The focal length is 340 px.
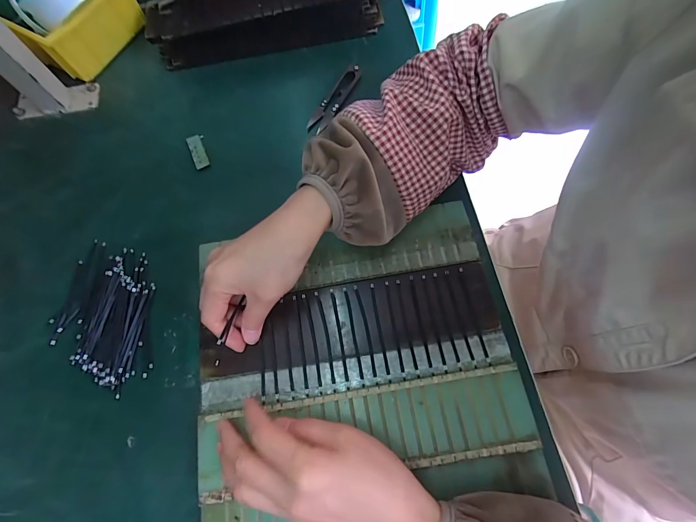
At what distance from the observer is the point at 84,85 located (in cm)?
41.6

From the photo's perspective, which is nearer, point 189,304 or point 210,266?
point 210,266

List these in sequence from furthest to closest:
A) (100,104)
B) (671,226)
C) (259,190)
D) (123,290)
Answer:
(100,104)
(259,190)
(123,290)
(671,226)

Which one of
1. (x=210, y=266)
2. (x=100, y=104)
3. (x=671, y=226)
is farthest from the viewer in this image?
(x=100, y=104)

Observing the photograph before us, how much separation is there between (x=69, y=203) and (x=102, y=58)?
0.200 metres

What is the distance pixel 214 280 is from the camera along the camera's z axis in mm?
252

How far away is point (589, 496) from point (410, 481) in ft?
0.915

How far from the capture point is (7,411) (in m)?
0.299

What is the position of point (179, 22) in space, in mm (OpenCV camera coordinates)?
(-190, -271, 386)

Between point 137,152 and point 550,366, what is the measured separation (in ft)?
1.647

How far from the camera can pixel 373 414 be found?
279mm

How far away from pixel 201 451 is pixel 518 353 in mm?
277

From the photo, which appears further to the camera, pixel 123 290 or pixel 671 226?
pixel 123 290

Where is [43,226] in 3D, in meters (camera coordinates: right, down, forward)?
(-0.322, -0.036, 0.360)

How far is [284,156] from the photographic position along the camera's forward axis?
0.384 metres

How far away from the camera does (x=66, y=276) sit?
1.122ft

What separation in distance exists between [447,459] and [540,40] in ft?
1.050

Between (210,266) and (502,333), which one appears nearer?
(210,266)

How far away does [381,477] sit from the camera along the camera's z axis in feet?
0.717

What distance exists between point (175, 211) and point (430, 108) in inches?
10.91

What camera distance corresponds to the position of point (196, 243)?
347mm

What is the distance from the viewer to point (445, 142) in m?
0.293

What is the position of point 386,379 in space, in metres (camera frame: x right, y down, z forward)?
(0.033, 0.102, 0.290)
